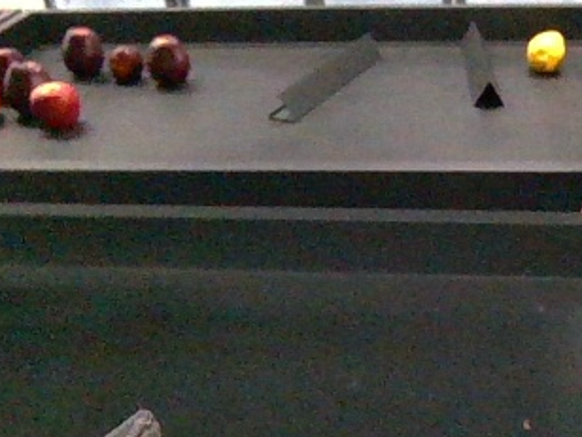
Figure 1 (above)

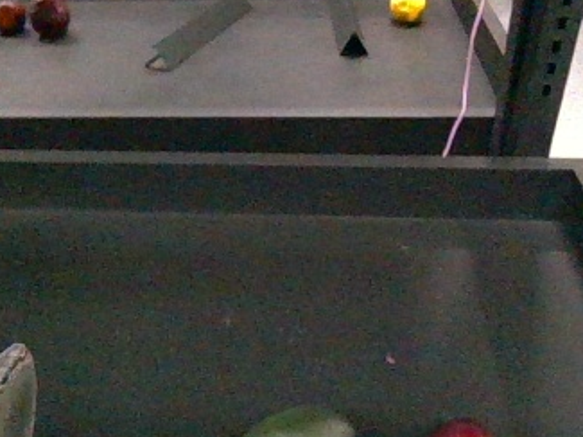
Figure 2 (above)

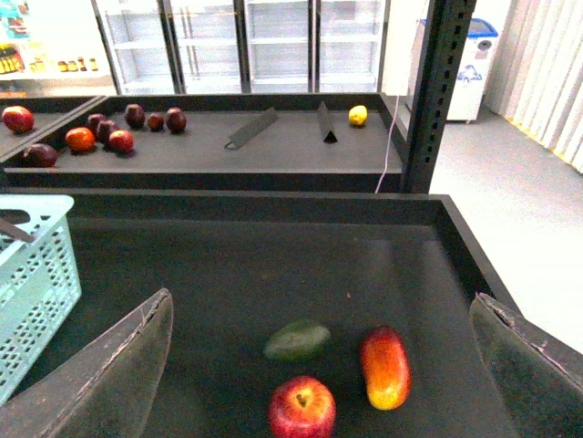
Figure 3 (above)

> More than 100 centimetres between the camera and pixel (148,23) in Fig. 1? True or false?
true
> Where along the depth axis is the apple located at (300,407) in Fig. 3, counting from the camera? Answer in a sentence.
Relative to the camera, the apple located at (300,407) in Fig. 3 sits at a depth of 41 centimetres.
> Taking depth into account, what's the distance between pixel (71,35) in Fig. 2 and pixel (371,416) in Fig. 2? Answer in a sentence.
In the real scene, pixel (71,35) in Fig. 2 and pixel (371,416) in Fig. 2 are separated by 102 centimetres, point to point.
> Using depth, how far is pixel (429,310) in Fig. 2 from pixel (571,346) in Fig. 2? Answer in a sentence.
The distance separating pixel (429,310) in Fig. 2 and pixel (571,346) in Fig. 2 is roughly 13 centimetres.
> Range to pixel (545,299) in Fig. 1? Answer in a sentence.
Judging by eye, pixel (545,299) in Fig. 1 is 76 centimetres from the camera.
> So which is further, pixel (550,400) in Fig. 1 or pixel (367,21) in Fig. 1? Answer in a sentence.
Between pixel (550,400) in Fig. 1 and pixel (367,21) in Fig. 1, the one lying at greater depth is pixel (367,21) in Fig. 1.
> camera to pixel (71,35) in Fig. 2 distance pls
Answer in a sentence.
The picture puts pixel (71,35) in Fig. 2 at a depth of 133 centimetres.
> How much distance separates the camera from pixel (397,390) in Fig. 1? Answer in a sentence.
Pixel (397,390) in Fig. 1 sits 67 centimetres from the camera.
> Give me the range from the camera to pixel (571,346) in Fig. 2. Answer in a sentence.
The scene depth at pixel (571,346) in Fig. 2 is 66 centimetres.
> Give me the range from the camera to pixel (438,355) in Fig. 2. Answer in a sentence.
The distance between the lens and pixel (438,355) in Fig. 2 is 65 centimetres.
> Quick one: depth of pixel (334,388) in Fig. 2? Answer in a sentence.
The distance between the lens and pixel (334,388) in Fig. 2 is 61 centimetres.
